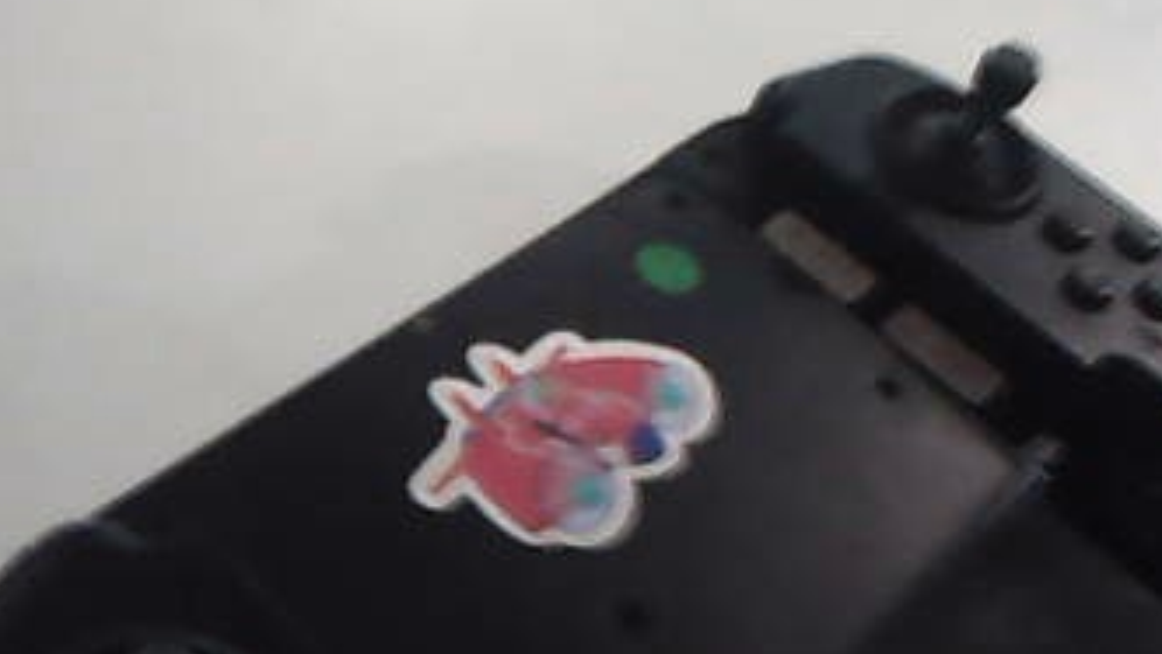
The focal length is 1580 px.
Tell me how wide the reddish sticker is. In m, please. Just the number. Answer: 0.036
